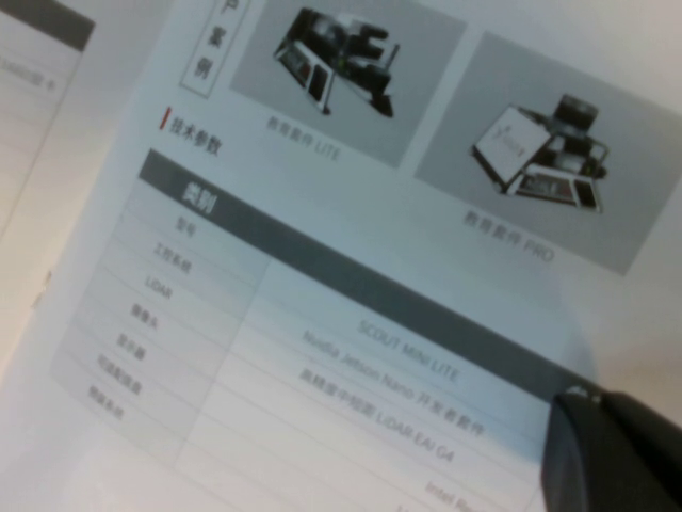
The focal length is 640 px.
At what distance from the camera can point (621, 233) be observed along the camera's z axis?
0.12 m

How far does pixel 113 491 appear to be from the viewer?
15.2 centimetres

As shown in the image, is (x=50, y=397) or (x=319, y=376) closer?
(x=319, y=376)

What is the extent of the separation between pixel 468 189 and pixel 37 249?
0.11 meters

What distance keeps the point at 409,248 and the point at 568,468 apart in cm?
5.0

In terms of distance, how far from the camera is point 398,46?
0.13 meters

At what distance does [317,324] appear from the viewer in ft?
0.45

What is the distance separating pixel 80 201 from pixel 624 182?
4.77 inches

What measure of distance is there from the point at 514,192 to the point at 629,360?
3.7 cm

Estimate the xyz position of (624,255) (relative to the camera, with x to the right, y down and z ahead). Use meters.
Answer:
(0.053, -0.003, 0.121)

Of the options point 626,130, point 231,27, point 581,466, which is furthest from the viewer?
point 231,27

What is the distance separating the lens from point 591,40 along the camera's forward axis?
12.3cm

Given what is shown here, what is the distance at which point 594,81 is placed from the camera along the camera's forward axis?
12.3 cm

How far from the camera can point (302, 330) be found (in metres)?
0.14

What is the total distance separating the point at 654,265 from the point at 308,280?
67 millimetres

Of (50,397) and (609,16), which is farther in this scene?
(50,397)

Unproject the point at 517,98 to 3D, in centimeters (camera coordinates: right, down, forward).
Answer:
(3.5, -3.3, 12.6)

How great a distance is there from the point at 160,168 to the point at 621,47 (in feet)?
0.33

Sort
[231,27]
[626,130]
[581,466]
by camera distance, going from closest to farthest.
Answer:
[581,466], [626,130], [231,27]

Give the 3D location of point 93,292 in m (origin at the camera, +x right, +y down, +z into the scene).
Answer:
(-0.058, 0.005, 0.155)

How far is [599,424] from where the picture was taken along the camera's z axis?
101 mm

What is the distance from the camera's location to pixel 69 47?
0.16 m

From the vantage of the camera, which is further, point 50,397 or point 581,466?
point 50,397
